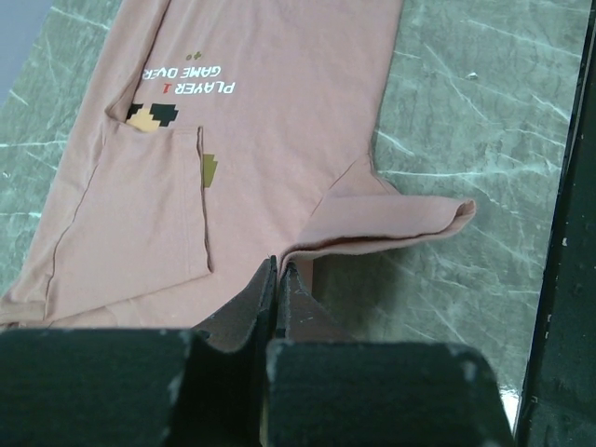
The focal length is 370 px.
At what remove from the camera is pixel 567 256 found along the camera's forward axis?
240mm

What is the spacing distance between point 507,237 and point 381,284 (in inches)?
3.74

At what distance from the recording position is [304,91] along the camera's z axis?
13.83 inches

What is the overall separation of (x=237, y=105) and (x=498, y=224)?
0.27 metres

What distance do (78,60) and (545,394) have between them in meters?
0.63

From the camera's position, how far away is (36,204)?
17.55 inches

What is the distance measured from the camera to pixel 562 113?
0.27 m

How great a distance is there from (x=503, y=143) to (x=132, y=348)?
1.005 feet

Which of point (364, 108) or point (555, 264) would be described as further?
point (364, 108)

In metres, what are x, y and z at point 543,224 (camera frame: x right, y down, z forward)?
(0.172, -0.001, 0.251)

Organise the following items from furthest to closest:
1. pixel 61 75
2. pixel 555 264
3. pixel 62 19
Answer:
pixel 62 19, pixel 61 75, pixel 555 264

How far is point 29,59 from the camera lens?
0.55 meters

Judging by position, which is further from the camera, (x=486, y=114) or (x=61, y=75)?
(x=61, y=75)

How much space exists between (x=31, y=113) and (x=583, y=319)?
2.150ft

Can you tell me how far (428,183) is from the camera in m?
0.29

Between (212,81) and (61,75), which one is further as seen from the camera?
(61,75)

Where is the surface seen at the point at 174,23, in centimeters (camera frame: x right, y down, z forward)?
(-15.1, -25.0, 44.6)

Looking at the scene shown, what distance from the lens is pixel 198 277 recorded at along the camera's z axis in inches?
13.01

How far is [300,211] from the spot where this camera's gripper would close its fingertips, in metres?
0.17

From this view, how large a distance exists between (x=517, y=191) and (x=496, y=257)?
0.169ft

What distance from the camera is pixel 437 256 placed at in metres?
0.27

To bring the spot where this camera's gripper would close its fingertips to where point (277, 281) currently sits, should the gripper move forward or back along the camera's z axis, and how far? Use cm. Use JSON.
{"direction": "back", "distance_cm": 3.0}

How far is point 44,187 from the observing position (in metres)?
0.45

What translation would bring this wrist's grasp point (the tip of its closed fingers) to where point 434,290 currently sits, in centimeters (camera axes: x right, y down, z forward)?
(10.6, 2.9, 11.5)

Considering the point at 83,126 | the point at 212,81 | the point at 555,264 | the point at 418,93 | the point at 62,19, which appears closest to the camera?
the point at 555,264

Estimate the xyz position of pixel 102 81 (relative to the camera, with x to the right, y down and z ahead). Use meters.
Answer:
(-0.245, -0.183, 0.457)

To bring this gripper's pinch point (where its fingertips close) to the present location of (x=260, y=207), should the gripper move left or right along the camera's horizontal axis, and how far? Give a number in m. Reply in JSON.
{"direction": "left", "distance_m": 0.027}
